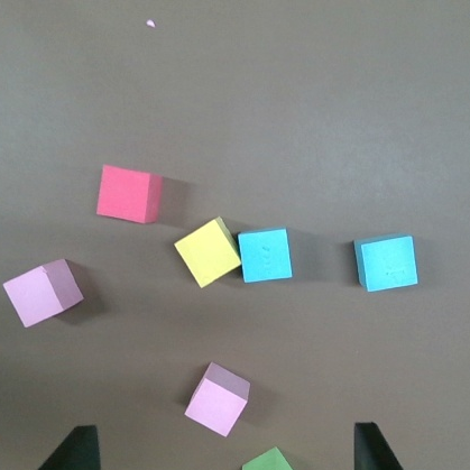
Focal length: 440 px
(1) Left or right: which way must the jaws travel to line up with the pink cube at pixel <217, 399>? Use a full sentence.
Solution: To center on the pink cube at pixel <217, 399>, the arm must translate left.
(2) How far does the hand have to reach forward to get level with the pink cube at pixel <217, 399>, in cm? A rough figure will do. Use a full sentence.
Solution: Projected onto the approach axis, the distance from the fingertips to the pink cube at pixel <217, 399> comes to 38 centimeters.
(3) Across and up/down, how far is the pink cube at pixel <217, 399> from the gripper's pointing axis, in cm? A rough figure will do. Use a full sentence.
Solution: To line the gripper up with the pink cube at pixel <217, 399> in its own frame, it should move 4 centimeters left and 15 centimeters down.
